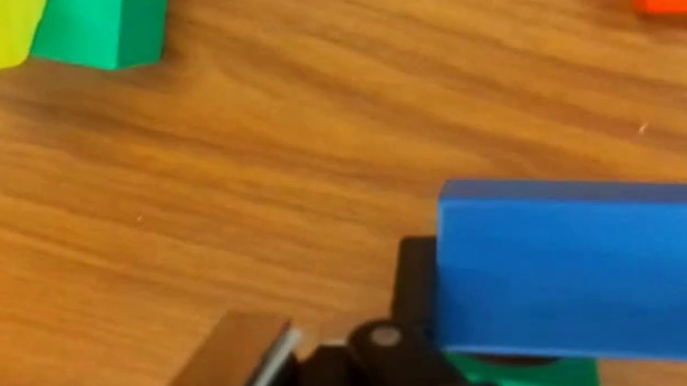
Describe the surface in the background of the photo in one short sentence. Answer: It is a brown surface with a wood grain pattern.
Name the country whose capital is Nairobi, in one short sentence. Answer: Nairobi is the capital of Kenya.
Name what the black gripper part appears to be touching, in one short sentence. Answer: It appears to be touching a blue block.
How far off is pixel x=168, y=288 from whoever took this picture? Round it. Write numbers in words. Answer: Twenty-seven centimetres
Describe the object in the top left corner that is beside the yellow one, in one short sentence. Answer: It is a green block.
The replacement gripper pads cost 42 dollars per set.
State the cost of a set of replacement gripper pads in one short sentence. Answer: A set of replacement gripper pads costs 42 dollars.
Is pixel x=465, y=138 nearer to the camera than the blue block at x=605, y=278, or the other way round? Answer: The blue block at x=605, y=278
